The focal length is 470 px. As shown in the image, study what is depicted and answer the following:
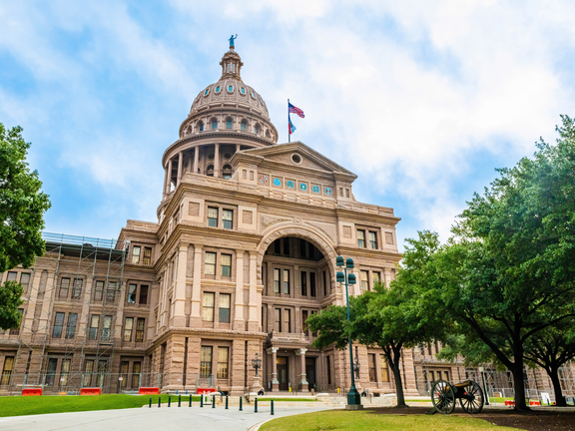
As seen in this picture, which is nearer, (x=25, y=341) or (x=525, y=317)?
(x=525, y=317)

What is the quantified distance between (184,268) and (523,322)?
2566 cm

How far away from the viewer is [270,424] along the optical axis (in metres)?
15.6

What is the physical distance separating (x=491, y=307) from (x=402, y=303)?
22.2ft

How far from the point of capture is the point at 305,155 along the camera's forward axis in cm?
4961

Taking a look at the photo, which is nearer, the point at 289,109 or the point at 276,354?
the point at 276,354

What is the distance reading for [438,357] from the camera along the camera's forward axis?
44.0 meters

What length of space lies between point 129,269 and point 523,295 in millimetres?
41891

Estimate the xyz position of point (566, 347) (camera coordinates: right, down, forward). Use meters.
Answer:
(18.25, 8.66, 31.35)

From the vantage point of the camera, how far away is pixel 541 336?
1160 inches

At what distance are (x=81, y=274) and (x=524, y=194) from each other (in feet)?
150

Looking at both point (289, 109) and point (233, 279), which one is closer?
point (233, 279)

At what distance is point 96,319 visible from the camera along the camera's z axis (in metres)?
48.9

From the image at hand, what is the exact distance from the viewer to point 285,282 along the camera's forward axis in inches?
1890

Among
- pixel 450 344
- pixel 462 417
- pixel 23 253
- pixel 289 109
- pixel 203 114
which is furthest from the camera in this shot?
pixel 203 114

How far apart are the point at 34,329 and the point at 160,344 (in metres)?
14.9

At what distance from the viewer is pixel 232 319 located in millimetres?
39473

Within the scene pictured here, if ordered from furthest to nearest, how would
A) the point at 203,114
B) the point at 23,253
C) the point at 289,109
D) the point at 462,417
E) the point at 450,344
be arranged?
the point at 203,114
the point at 289,109
the point at 450,344
the point at 23,253
the point at 462,417

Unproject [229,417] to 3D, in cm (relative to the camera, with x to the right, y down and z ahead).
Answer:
(-235, 811, 1894)

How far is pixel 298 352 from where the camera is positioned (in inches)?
1703

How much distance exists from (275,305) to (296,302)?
239 cm

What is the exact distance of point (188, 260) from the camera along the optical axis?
39.9 metres

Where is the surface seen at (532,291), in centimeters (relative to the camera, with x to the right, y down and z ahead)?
(917, 286, 1792)
